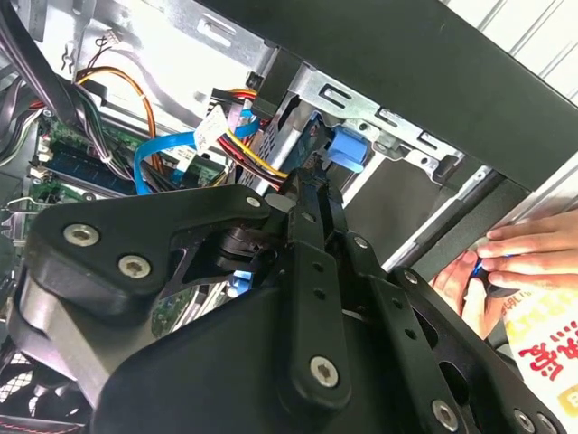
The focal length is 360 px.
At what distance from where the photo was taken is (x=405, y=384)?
69mm

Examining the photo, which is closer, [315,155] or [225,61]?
[315,155]

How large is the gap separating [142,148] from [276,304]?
0.135m

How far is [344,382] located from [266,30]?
10.3 cm

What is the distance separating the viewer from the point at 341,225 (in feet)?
0.451

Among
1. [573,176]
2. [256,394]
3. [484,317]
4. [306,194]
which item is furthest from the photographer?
[484,317]

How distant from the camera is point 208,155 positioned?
1.067 ft

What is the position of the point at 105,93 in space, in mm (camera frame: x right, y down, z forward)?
(-146, -98, 286)

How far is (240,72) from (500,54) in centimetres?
20.7

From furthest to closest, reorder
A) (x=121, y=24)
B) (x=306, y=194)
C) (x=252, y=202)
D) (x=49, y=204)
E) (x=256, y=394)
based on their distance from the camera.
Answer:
(x=49, y=204)
(x=121, y=24)
(x=306, y=194)
(x=252, y=202)
(x=256, y=394)

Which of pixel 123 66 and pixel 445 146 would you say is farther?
pixel 123 66

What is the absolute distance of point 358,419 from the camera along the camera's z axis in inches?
2.54

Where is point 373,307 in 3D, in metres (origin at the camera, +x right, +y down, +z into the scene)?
(0.022, 0.024, 0.092)

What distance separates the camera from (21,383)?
1.082 ft

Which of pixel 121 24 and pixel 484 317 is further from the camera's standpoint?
pixel 484 317

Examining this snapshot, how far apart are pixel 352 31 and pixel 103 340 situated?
111 millimetres

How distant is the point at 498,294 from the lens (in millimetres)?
415

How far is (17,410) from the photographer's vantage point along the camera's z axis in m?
0.312

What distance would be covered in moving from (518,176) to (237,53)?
0.421 ft

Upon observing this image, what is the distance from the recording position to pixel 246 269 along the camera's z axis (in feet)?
0.364

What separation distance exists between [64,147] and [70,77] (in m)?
0.094

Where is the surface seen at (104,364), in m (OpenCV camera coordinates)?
(-0.031, 0.026, 0.061)

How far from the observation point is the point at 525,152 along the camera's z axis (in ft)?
0.485
